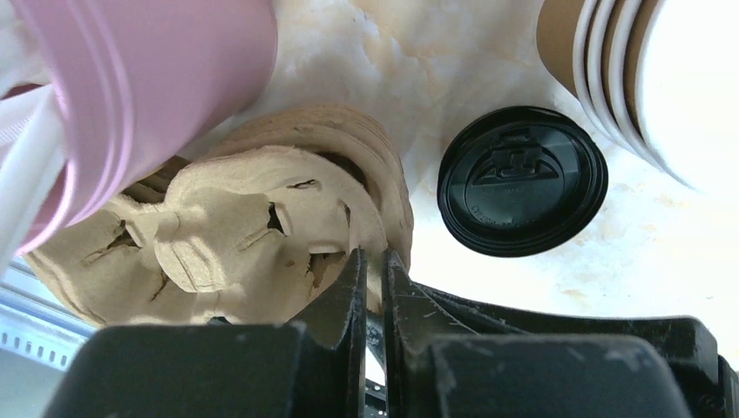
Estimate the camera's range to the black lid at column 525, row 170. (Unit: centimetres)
22 centimetres
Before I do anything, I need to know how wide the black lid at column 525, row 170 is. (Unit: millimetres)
93 millimetres
